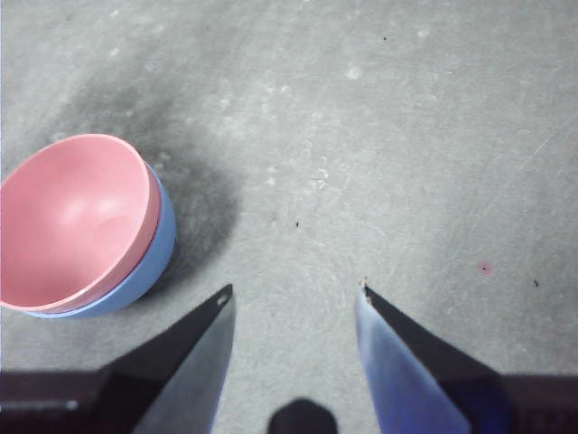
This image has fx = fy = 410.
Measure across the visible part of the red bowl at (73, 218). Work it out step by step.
Actual span ≈ 14.8 cm
Edges: (88, 134), (88, 316)
Span in pixels = 316 - 134 = 182 px
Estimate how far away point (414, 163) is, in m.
0.38
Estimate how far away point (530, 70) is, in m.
0.40
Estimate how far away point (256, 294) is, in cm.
35.2
